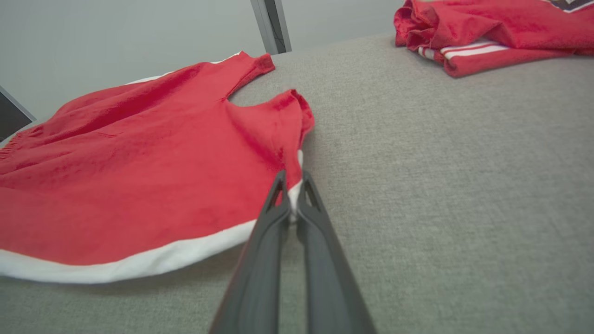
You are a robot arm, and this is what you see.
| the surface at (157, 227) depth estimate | 5.9 inches |
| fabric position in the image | (138, 176) |
